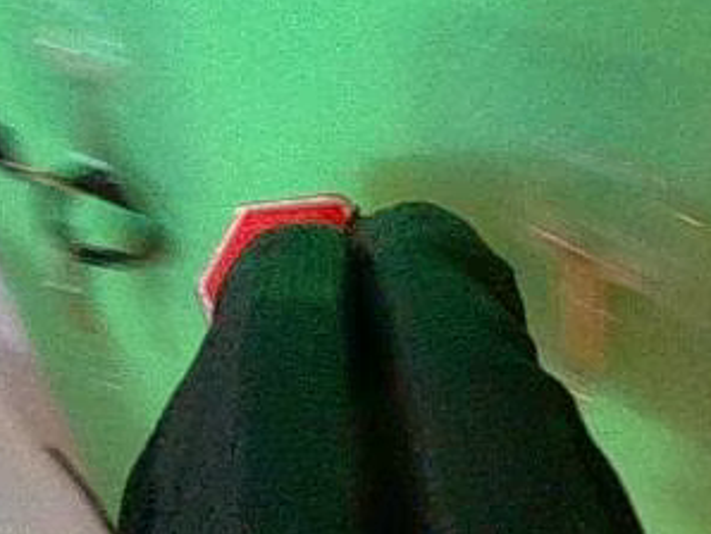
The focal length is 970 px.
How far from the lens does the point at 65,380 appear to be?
0.313 meters

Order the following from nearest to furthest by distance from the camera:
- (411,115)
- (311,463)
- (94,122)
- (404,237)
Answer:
(311,463), (404,237), (411,115), (94,122)

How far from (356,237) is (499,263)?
14 mm

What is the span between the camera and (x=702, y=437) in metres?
0.127

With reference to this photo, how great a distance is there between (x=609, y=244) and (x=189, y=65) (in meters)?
0.071

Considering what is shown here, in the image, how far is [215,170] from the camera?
16.5 cm

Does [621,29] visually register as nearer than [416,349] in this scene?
No

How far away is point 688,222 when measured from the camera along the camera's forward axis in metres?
0.107

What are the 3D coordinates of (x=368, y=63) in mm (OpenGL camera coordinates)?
(2, 26, -122)

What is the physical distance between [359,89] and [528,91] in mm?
26

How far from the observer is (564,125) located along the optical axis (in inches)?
4.26

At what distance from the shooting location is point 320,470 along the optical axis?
0.065m

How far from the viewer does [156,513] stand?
6.8 cm

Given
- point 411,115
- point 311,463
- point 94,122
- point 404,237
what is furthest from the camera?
point 94,122

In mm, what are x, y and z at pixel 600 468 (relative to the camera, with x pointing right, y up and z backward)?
(17, -14, -71)

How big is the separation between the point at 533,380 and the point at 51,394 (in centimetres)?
30.0

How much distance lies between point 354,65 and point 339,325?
55mm

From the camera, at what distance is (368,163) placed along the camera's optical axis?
0.135 m

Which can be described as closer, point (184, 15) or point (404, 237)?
point (404, 237)

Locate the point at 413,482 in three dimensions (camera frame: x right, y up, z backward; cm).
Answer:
(0.4, -1.4, -6.7)

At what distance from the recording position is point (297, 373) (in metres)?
0.071

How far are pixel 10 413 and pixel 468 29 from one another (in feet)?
1.236

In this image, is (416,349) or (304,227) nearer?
(416,349)
